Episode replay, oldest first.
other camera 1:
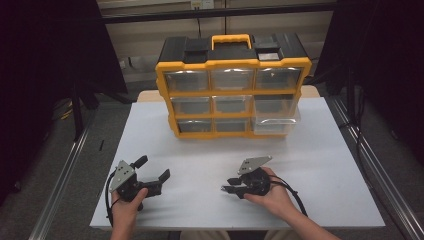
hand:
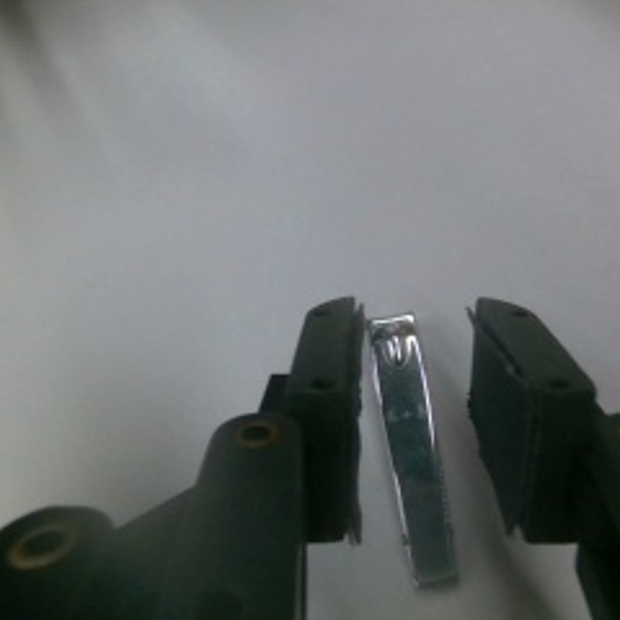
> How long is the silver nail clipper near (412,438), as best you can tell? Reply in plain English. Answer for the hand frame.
2.1 inches, roughly.
